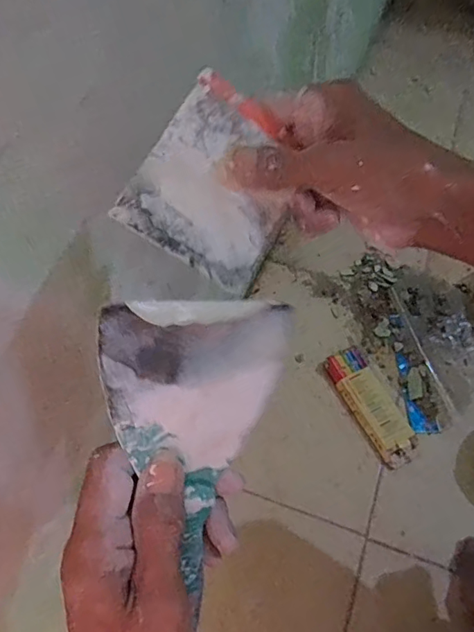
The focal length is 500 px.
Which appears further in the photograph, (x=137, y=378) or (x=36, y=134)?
(x=36, y=134)

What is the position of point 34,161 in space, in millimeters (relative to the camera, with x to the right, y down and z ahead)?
(-115, -88, 287)

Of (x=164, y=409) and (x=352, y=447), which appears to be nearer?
(x=164, y=409)

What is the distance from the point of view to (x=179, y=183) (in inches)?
10.50

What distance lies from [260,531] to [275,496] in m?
0.048

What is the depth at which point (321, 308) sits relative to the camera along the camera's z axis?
84.3cm

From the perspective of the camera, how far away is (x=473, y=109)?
540 millimetres

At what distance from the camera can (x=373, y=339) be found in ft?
2.656

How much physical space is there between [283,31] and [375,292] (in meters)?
0.431

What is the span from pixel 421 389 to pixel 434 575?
25.2 cm

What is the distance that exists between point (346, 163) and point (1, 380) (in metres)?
0.236

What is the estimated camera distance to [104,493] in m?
0.217

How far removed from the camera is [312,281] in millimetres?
875

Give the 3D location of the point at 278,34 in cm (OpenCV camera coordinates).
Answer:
(5.0, -33.4, 59.7)

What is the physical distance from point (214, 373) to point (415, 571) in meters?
0.542

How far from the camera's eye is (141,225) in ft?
0.837

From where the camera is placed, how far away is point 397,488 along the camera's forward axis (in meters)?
0.688

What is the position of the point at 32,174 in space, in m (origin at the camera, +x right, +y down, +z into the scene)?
(-0.117, -0.080, 0.287)

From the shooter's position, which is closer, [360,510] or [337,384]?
[360,510]

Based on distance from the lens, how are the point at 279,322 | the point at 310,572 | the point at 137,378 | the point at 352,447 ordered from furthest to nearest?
the point at 352,447, the point at 310,572, the point at 279,322, the point at 137,378

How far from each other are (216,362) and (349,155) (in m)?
0.128

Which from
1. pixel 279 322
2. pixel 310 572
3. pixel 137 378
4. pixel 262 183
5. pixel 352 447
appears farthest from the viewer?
pixel 352 447

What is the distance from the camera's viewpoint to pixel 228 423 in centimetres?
25.1
